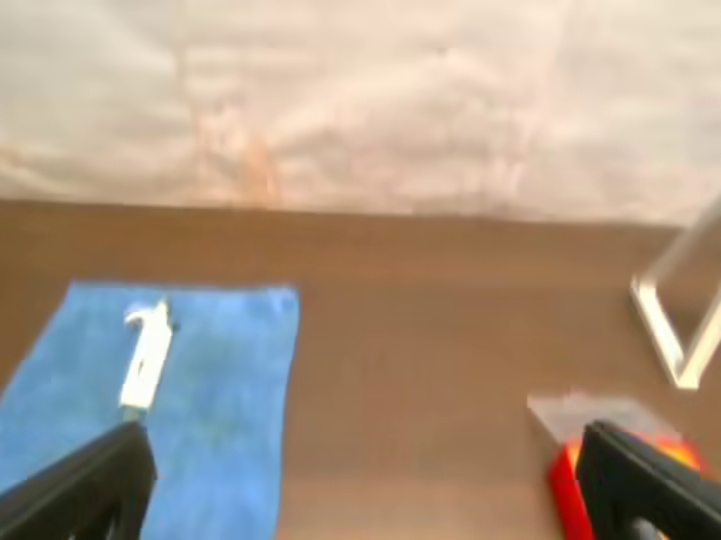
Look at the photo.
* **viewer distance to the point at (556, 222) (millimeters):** 738
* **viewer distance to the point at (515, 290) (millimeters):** 637
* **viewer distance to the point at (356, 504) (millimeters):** 438
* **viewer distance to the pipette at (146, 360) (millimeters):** 506
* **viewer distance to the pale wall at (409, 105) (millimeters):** 652
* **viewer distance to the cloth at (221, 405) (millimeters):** 487
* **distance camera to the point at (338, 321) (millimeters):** 577
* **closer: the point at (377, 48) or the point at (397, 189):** point at (377, 48)
